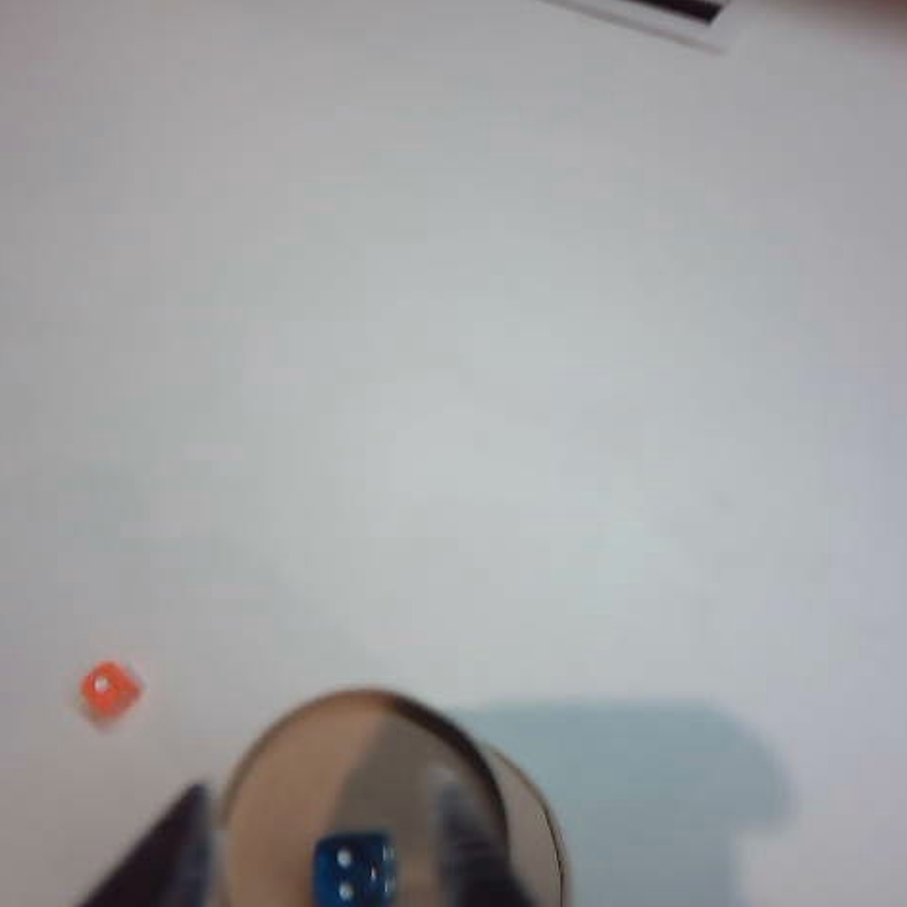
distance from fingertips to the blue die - 6.2 cm
